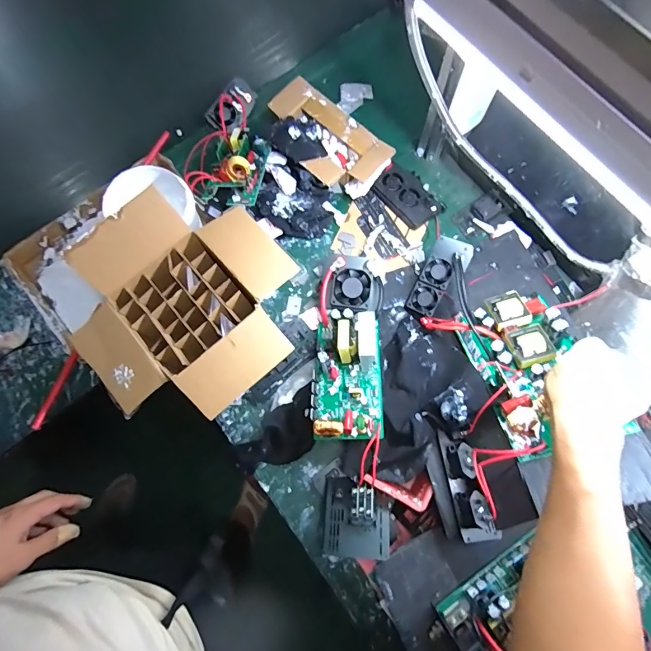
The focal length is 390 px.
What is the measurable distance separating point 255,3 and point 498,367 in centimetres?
174.2

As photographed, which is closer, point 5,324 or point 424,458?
point 424,458

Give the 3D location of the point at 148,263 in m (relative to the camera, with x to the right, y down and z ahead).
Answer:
(-0.237, -0.083, 0.522)

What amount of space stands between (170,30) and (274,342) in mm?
1533

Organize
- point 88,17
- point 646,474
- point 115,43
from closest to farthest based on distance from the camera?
1. point 646,474
2. point 88,17
3. point 115,43

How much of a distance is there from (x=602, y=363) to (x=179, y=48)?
1771 millimetres

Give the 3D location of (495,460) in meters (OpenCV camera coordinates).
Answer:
(0.199, 0.158, 0.447)

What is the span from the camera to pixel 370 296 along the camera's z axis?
1.971 feet

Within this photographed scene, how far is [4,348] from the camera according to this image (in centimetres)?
64.0

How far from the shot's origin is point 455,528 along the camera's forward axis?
18.96 inches

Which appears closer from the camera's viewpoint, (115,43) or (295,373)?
(295,373)

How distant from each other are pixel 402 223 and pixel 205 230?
0.336 meters

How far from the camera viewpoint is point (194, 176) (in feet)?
2.057

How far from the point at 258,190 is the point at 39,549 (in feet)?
1.830

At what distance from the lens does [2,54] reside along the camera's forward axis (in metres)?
1.182

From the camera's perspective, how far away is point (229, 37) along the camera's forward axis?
60.65 inches

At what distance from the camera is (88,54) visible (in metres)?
1.314

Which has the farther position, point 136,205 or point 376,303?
point 376,303

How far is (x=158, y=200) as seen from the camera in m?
0.491

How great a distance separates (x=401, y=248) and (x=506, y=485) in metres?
0.391

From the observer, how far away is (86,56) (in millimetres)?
1323

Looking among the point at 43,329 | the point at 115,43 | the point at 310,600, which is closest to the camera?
the point at 43,329

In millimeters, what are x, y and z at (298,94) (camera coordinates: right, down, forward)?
(-47, -399, 679)
